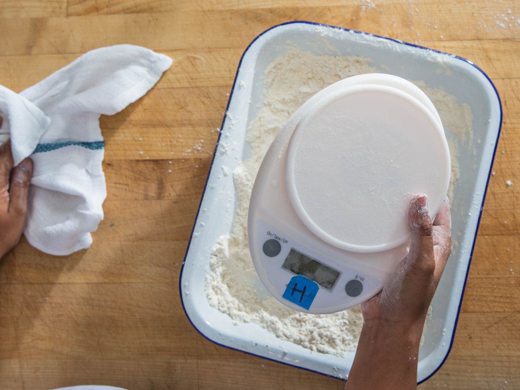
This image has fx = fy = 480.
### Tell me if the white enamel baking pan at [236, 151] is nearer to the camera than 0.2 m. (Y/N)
N

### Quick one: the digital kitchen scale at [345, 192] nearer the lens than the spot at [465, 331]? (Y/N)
Y

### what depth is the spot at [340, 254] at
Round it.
The spot at [340, 254] sits about 45 cm away.

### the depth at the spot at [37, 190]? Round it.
About 60 cm.

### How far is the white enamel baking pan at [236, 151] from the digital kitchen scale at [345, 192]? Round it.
They're about 17 cm apart.

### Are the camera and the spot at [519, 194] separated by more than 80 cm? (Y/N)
N

